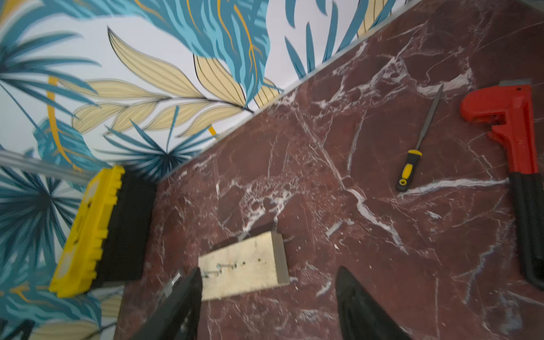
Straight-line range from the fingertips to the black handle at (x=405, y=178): 27.0 cm.
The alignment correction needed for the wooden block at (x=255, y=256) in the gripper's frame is 2.3 cm to the left and 20.3 cm down.
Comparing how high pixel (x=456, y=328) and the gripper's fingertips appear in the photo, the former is lower.
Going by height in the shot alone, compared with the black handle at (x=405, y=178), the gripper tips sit lower.
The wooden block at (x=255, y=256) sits 27.2 cm from the gripper's fingertips.
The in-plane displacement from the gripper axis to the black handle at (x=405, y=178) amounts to 19.7 cm to the right and 4.9 cm down.
